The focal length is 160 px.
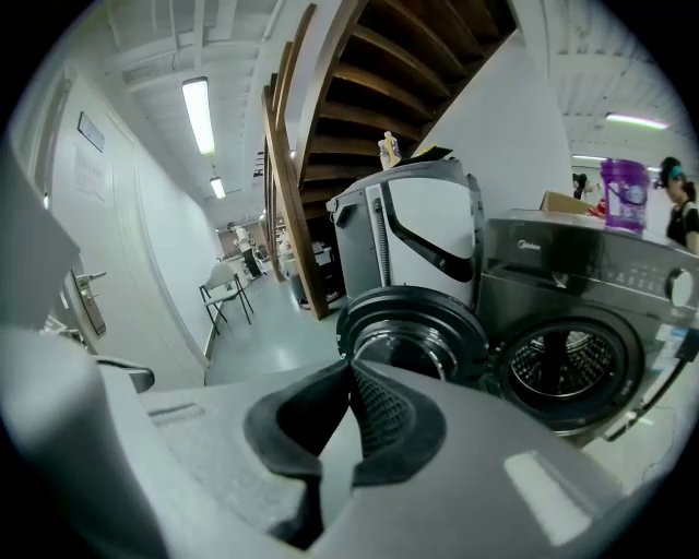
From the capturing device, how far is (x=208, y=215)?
11.361 ft

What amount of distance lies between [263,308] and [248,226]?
10.320 ft

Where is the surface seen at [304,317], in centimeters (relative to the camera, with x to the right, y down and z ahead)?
(-52.9, 41.6, 178.5)

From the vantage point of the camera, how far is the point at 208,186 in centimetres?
285.8

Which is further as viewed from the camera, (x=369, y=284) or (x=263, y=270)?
(x=263, y=270)

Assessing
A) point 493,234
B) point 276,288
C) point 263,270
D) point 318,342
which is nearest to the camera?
point 493,234

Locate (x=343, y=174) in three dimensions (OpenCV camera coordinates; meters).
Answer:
(-0.079, -1.031, 1.449)

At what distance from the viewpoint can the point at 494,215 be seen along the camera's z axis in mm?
1180

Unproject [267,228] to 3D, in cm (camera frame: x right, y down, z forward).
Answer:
(-149.9, -91.1, 268.4)

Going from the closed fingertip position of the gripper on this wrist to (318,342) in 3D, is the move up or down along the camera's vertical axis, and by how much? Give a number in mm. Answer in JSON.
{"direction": "down", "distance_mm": 479}

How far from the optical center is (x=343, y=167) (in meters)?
1.434

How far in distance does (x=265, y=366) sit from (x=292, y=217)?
4.101 ft

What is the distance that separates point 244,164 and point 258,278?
268.5 centimetres

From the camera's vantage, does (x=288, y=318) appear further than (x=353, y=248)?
Yes

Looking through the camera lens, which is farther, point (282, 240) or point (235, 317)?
point (235, 317)

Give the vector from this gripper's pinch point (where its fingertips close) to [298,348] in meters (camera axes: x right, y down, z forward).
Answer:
(-0.442, 0.533, 1.207)

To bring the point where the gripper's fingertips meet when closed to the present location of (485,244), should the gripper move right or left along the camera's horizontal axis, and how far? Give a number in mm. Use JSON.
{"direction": "right", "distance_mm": 326}

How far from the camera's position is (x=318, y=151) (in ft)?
3.489

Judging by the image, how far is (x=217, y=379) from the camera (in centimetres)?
105.3

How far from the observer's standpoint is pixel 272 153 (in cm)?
110.8

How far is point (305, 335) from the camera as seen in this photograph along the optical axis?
1.460 metres

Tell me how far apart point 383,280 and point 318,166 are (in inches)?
48.54

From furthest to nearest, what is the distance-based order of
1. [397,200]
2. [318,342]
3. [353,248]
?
[318,342] > [353,248] > [397,200]

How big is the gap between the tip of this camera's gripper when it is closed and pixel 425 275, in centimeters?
60.0

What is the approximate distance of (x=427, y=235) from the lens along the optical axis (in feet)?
1.889

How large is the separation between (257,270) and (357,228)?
4.088 metres

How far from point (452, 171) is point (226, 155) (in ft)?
11.235
